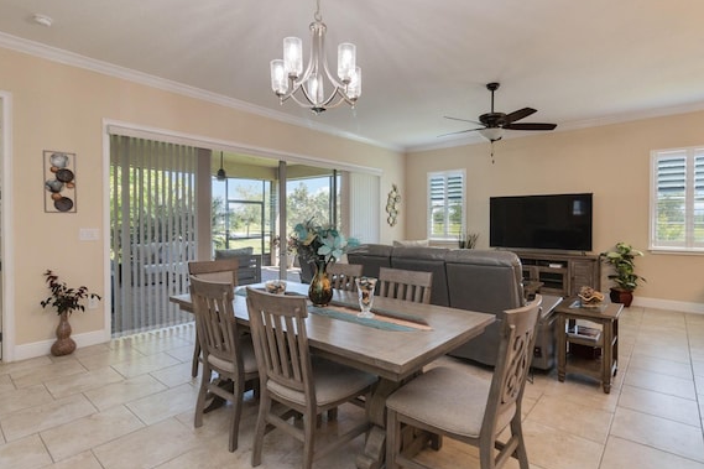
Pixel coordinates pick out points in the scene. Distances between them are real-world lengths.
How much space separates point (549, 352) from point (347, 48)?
2903mm

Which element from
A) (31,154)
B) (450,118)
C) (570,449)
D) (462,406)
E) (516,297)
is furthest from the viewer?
(450,118)

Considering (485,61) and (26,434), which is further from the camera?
(485,61)

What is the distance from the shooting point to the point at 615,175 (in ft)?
18.1

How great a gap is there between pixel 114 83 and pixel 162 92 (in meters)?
0.47

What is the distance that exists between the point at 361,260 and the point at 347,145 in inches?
133

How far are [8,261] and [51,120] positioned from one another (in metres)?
1.37

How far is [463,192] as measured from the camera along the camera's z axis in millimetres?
7213

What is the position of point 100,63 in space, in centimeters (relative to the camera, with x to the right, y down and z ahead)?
(-254, -173, 385)

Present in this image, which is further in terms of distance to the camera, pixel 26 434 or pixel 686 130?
pixel 686 130

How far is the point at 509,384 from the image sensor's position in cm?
158

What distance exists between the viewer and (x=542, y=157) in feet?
20.4

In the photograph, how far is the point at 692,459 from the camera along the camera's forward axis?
6.47ft

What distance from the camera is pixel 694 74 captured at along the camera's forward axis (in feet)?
12.8

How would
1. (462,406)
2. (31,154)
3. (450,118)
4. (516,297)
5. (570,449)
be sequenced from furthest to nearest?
(450,118)
(31,154)
(516,297)
(570,449)
(462,406)

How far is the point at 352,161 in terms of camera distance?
6780 mm

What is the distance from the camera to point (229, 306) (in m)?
2.10

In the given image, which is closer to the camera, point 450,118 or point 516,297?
point 516,297

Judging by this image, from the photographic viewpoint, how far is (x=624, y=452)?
2.06 m

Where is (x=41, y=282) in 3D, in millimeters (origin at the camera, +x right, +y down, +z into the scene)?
(-2952, 459, 3660)

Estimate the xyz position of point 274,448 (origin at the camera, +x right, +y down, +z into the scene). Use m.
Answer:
(-0.45, 1.25, 2.19)

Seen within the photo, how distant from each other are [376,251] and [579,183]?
4166 millimetres

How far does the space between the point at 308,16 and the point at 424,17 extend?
0.91 metres
